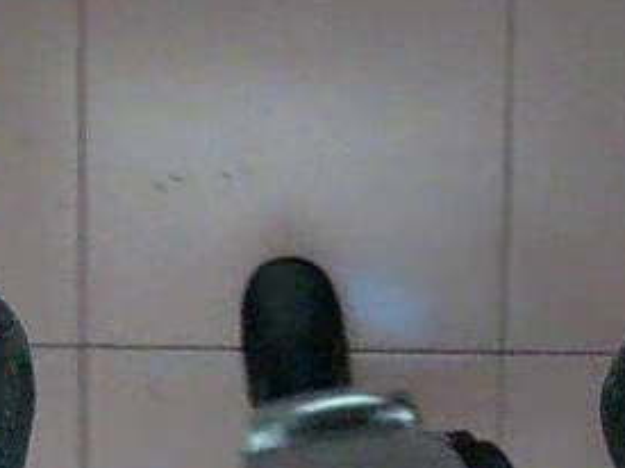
Q: Work out how far the pink floor tiles at 285,96 is from the camera's viewpoint. Answer in a sentence.
A: I'd estimate 63.6 cm.
Q: depth from camera for pixel 464,362
Tell me briefly.
A: 64.0 cm, roughly.
Q: How far is pixel 335,19 from where the picture was taken? Tell me briefly.
A: Estimated at 63.6 cm.
Q: Give me the depth of pixel 282,60. Tell me briefly.
A: About 63.6 cm.
Q: Give me the range from the camera to pixel 167,446. Tell me briefly.
A: 64.1 cm or so.
Q: So how far is pixel 598,248 from the pink floor tiles at 285,96? Tell me briefly.
A: Around 23.8 cm.
Q: Any idea how far pixel 464,362 is from pixel 271,323? Tell me briefly.
A: roughly 13.9 cm
Q: depth from camera for pixel 271,323
Answer in a sentence.
A: It's roughly 61.0 cm from the lens.
